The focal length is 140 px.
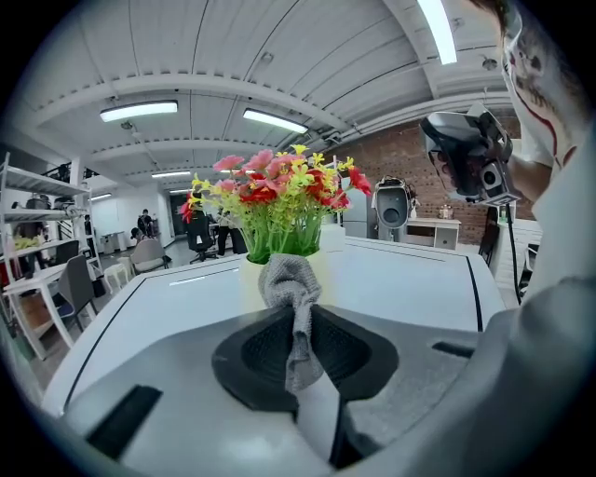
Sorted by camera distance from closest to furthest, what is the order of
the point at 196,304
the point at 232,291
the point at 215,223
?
1. the point at 196,304
2. the point at 232,291
3. the point at 215,223

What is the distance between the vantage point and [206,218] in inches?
99.93

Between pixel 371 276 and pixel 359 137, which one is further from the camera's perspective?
pixel 359 137

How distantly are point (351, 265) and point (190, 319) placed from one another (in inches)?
12.57

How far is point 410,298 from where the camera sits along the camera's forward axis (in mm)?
165

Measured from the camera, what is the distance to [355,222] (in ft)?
8.427

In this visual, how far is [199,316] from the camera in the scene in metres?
0.162

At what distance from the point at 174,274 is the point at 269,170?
39.4cm

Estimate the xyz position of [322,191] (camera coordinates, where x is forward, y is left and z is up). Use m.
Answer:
(0.144, -0.024, 0.048)

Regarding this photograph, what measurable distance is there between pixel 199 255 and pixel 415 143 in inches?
197.69

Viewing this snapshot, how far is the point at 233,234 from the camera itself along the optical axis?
8.975 feet

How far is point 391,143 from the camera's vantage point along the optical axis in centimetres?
220.9

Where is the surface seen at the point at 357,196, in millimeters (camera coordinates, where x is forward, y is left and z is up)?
(2448, -1063, 754)

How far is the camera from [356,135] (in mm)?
2561

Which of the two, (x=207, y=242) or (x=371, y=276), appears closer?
(x=371, y=276)

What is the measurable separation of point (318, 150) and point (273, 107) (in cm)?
191.2

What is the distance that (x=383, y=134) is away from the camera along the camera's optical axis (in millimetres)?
2275
